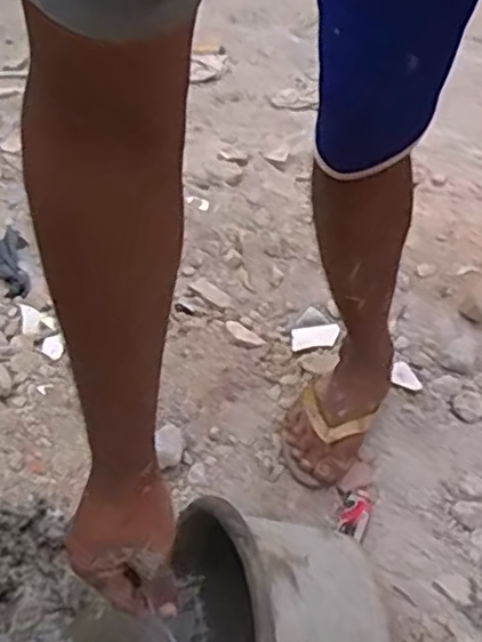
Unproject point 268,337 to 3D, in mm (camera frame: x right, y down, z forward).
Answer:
(40, 25, 1094)

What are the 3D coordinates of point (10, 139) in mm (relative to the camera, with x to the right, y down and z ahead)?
(-458, -359, 1422)

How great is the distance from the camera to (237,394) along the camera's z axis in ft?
3.289

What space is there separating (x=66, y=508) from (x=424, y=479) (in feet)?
1.458

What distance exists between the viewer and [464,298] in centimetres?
116.6

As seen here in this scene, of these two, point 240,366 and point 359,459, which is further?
point 240,366

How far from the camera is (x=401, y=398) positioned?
101.5 centimetres

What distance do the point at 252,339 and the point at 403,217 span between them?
14.34 inches

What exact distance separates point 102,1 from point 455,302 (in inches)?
38.46

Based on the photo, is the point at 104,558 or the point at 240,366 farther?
the point at 240,366

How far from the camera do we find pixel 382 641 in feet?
2.095

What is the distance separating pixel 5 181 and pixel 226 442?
0.669m

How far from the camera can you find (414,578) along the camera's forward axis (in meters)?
0.814

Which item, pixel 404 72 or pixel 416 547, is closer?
pixel 404 72

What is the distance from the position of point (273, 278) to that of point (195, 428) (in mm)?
351

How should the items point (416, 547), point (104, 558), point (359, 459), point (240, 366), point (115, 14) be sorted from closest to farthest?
point (115, 14), point (104, 558), point (416, 547), point (359, 459), point (240, 366)

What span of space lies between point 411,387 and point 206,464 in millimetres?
314

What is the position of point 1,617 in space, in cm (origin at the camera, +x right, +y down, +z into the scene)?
(-26.3, 32.6, 78.3)

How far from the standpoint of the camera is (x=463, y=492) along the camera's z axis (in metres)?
0.920

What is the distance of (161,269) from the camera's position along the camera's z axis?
0.437 metres

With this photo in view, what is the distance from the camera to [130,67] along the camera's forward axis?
368 millimetres

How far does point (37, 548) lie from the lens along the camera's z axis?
837mm

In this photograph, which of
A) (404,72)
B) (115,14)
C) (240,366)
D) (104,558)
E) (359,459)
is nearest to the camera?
(115,14)
